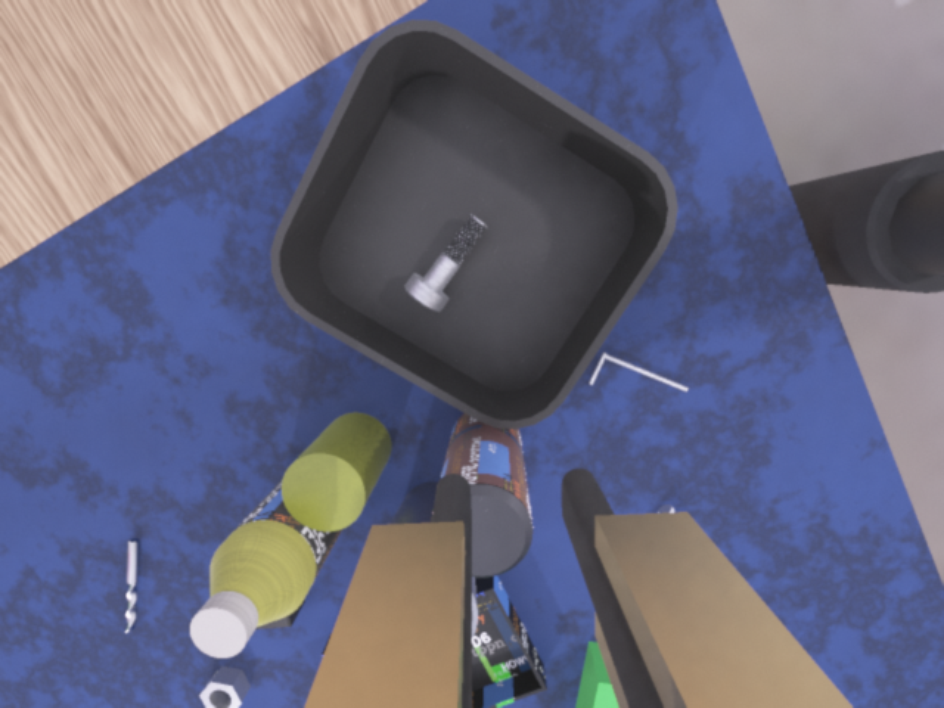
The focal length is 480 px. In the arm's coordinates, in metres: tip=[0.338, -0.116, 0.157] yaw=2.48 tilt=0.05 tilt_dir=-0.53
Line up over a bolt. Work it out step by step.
Bolt: at (444, 269)
Spot straight below the gripper: (503, 353)
Error right in the picture ≈ -0.038 m
Error up in the picture ≈ 0.064 m
Picture right, in the arm's axes = (cos(yaw), sin(yaw)) = (cos(2.48), sin(2.48)) = (-0.789, 0.614)
Picture up, in the arm's axes = (-sin(yaw), cos(yaw)) = (-0.614, -0.789)
Move = error right × picture right + error up × picture up = -0.038 × (-0.789, 0.614) + 0.064 × (-0.614, -0.789) = (-0.009, -0.074) m
New position = tip + move = (0.338, -0.116) + (-0.009, -0.074) = (0.329, -0.190) m
Length of the move = √((-0.009)² + (-0.074)²) = 0.075 m
Lined up to begin with (within 0.02 m)? 0.075 ≥ 0.02, so no
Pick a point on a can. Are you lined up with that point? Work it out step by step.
Can: at (493, 493)
Spot straight below the gripper: (503, 353)
Error right in the picture ≈ -0.009 m
Error up in the picture ≈ -0.044 m
Picture right, in the arm's axes = (cos(yaw), sin(yaw)) = (cos(2.48), sin(2.48)) = (-0.789, 0.614)
Picture up, in the arm's axes = (-sin(yaw), cos(yaw)) = (-0.614, -0.789)
Move = error right × picture right + error up × picture up = -0.009 × (-0.789, 0.614) + (-0.044) × (-0.614, -0.789) = (0.034, 0.029) m
New position = tip + move = (0.338, -0.116) + (0.034, 0.029) = (0.372, -0.087) m
Length of the move = √(0.034² + 0.029²) = 0.045 m
Lined up (within 0.02 m)? 0.045 ≥ 0.02, so no
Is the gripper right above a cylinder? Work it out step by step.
Cylinder: at (337, 472)
Spot straight below the gripper: (503, 353)
Error right in the picture ≈ -0.107 m
Error up in the picture ≈ -0.057 m
Picture right, in the arm's axes = (cos(yaw), sin(yaw)) = (cos(2.48), sin(2.48)) = (-0.789, 0.614)
Picture up, in the arm's axes = (-sin(yaw), cos(yaw)) = (-0.614, -0.789)
Move = error right × picture right + error up × picture up = -0.107 × (-0.789, 0.614) + (-0.057) × (-0.614, -0.789) = (0.119, -0.021) m
New position = tip + move = (0.338, -0.116) + (0.119, -0.021) = (0.457, -0.137) m
Length of the move = √(0.119² + (-0.021)²) = 0.121 m
Lined up (within 0.02 m)? 0.121 ≥ 0.02, so no
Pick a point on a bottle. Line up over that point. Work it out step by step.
Bottle: at (258, 575)
Spot straight below the gripper: (503, 353)
Error right in the picture ≈ -0.143 m
Error up in the picture ≈ -0.100 m
Picture right, in the arm's axes = (cos(yaw), sin(yaw)) = (cos(2.48), sin(2.48)) = (-0.789, 0.614)
Picture up, in the arm's axes = (-sin(yaw), cos(yaw)) = (-0.614, -0.789)
Move = error right × picture right + error up × picture up = -0.143 × (-0.789, 0.614) + (-0.100) × (-0.614, -0.789) = (0.174, -0.009) m
New position = tip + move = (0.338, -0.116) + (0.174, -0.009) = (0.512, -0.125) m
Length of the move = √(0.174² + (-0.009)²) = 0.174 m
Lined up to begin with (within 0.02 m)? 0.174 ≥ 0.02, so no
